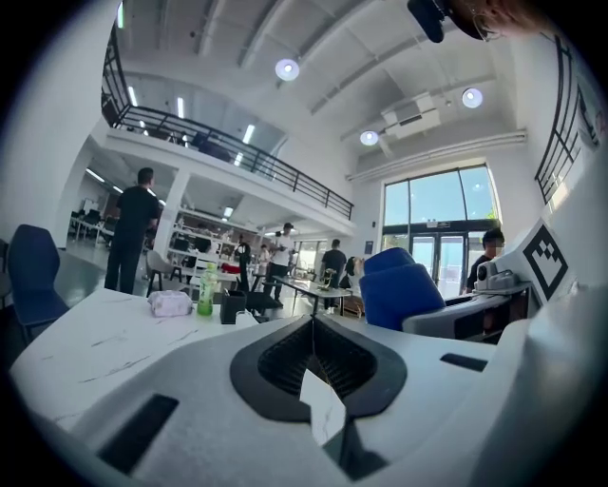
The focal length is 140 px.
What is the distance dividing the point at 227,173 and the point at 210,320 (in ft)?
10.184

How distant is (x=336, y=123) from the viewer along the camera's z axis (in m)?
4.193

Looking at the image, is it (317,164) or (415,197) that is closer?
(415,197)

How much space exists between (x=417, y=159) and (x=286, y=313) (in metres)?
5.336

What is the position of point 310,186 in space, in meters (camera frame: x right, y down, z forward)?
(0.061, -1.766, 4.338)

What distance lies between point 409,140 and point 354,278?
16.591ft

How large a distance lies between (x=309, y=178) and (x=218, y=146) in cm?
261.8

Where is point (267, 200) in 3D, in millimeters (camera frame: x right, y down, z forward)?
(-961, -1013, 3245)

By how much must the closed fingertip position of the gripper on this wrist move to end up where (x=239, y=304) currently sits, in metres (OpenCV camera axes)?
(-0.265, 0.179, 0.377)

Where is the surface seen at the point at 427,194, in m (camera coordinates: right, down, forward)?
(3.613, -1.471, 3.488)

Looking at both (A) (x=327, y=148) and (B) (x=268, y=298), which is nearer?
(B) (x=268, y=298)

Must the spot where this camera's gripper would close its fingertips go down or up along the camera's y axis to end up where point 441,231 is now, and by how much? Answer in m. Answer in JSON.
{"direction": "up", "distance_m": 0.362}

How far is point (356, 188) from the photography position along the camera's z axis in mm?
5489

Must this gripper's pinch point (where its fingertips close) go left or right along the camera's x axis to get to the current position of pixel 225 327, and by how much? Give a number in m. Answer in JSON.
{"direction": "left", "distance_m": 0.306}

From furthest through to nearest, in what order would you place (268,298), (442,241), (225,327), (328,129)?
1. (328,129)
2. (442,241)
3. (268,298)
4. (225,327)

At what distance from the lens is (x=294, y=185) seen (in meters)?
3.976

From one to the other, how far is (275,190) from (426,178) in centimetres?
461.5

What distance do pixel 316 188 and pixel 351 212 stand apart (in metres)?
1.882

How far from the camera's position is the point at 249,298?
1.648 meters

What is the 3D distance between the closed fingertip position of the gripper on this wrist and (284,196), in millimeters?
3617

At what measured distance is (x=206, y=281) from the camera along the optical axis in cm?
46.8

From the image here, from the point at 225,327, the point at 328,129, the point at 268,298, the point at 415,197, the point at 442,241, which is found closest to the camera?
the point at 225,327

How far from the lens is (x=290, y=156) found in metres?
4.006

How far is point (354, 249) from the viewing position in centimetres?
487.8

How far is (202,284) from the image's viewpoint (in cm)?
46.3

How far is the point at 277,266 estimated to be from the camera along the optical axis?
104.64 inches

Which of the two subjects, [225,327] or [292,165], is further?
[292,165]
